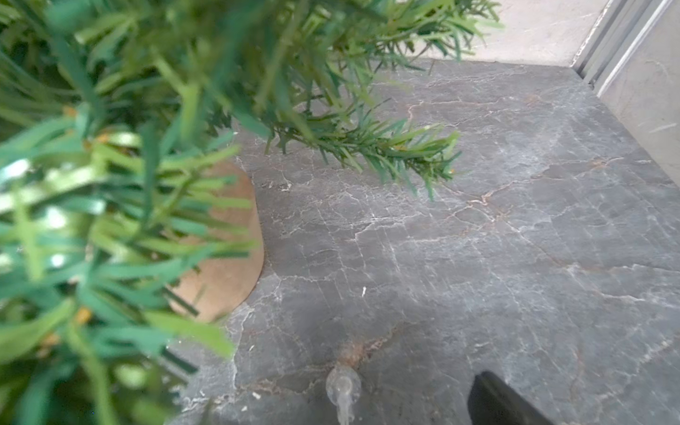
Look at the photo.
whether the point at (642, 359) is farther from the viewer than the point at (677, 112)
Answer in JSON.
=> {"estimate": false}
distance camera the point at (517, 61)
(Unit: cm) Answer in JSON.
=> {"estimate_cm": 41.1}
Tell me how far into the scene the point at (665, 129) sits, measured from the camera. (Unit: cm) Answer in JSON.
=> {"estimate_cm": 34.1}
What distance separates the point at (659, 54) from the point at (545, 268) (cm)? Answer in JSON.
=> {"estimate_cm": 31.1}
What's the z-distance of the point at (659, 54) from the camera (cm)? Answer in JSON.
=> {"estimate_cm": 34.9}
